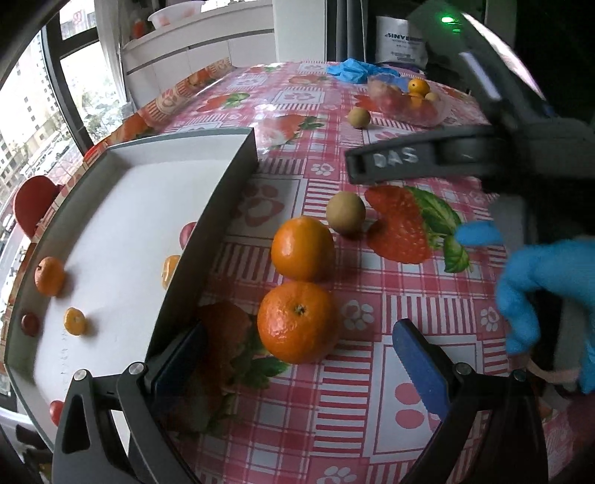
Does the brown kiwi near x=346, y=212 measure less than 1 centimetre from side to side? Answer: no
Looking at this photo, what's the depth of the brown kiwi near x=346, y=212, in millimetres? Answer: 136 millimetres
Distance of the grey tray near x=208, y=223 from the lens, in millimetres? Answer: 129 millimetres
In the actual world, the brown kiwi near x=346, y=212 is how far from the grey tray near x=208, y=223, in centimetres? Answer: 8.3 centimetres
